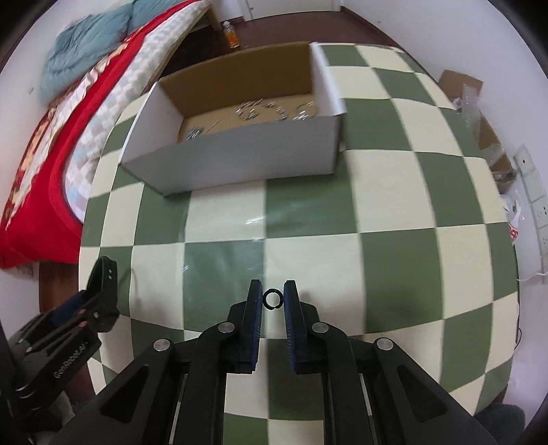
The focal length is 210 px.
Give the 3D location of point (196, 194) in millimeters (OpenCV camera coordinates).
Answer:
(-73, -36, 193)

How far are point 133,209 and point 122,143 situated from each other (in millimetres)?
147

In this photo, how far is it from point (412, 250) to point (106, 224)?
0.338 m

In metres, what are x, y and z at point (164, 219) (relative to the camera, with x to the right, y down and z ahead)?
(-0.109, -0.013, 0.194)

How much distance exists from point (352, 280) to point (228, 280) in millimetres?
97

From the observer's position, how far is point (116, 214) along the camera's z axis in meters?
0.213

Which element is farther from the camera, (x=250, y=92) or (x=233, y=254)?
(x=250, y=92)

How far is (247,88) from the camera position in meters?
0.196

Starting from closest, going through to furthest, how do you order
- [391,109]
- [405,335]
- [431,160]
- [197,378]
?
[197,378], [405,335], [431,160], [391,109]

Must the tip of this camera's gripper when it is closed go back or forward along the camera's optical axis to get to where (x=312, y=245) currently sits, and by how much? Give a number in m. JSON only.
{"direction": "forward", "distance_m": 0.031}

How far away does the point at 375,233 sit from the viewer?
15.3 cm

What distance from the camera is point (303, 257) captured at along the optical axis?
0.159 meters

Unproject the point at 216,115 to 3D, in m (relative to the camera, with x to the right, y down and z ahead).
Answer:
(-0.067, -0.140, 0.218)

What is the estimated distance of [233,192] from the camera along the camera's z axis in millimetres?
185

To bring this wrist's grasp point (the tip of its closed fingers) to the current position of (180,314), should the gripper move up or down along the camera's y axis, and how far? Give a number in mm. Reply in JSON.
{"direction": "down", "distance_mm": 36}

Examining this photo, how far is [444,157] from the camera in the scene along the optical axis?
15.5 cm

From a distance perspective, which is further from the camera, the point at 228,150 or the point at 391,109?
the point at 391,109

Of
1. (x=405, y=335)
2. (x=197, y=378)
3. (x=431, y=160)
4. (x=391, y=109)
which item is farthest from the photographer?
(x=391, y=109)

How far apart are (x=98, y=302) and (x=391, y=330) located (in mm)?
234

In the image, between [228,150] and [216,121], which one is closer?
[228,150]

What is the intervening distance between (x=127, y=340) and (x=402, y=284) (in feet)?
0.893

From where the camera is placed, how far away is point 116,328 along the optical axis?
17.4 centimetres

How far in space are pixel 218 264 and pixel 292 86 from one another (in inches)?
7.95

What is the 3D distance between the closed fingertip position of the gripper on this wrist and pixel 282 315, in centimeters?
3.4

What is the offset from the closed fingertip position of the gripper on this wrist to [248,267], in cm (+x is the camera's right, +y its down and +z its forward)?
(-2.0, -0.9, 3.6)

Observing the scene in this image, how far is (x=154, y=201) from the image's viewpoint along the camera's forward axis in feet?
0.665

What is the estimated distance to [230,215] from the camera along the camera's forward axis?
180mm
